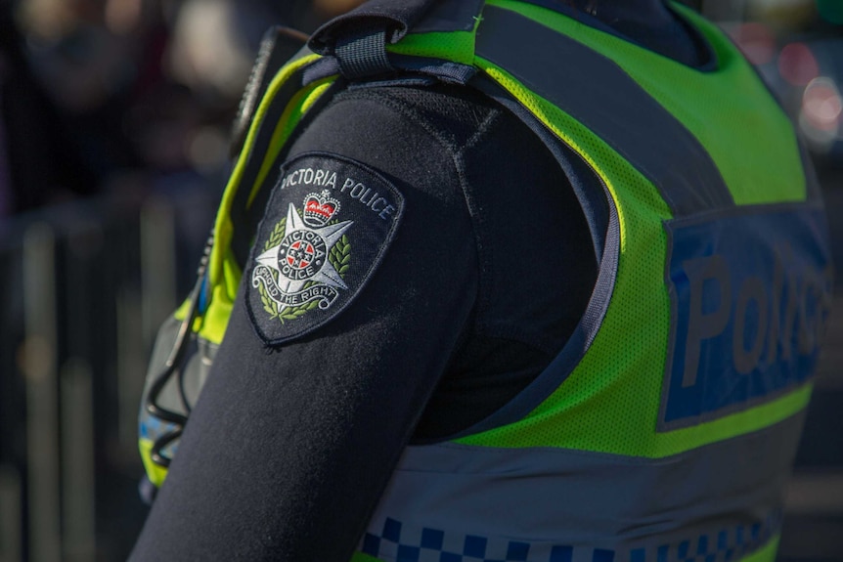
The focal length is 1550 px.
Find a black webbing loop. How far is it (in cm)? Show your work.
Position in the image: (363, 54)
Edges: (339, 63), (385, 47)
Size in the image = √((385 - 339)² + (63 - 47)²) = 49 px
Physical size ≈ 2.6 cm
Depth = focal length × physical size / size in the image = 1550 × 2.6 / 49 = 82.2 cm
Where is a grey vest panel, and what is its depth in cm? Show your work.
Position in the image: (601, 92)
Edges: (484, 12), (732, 205)
Size in the image = √((732 - 484)² + (205 - 12)²) = 314 px
Physical size ≈ 17.4 cm
Depth = focal length × physical size / size in the image = 1550 × 17.4 / 314 = 85.9 cm
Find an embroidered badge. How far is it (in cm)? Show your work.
Position in the image: (317, 243)
Edges: (264, 341), (362, 165)
Size in the image = √((362 - 264)² + (341 - 165)²) = 201 px
Physical size ≈ 10.5 cm
Depth = focal length × physical size / size in the image = 1550 × 10.5 / 201 = 81.0 cm
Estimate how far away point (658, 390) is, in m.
0.852
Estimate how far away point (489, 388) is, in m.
0.826
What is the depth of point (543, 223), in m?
0.822
